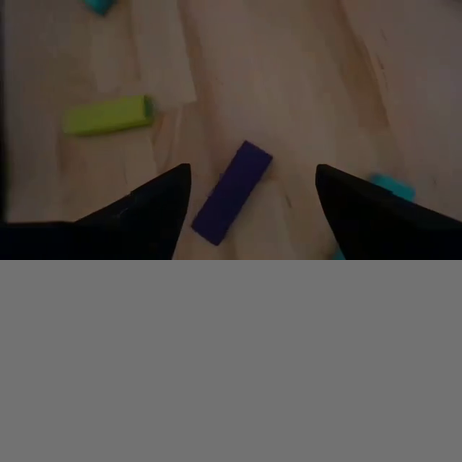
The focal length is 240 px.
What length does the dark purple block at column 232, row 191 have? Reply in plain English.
The overall length of the dark purple block at column 232, row 191 works out to 2.9 in.
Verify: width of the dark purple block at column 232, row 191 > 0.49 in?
yes
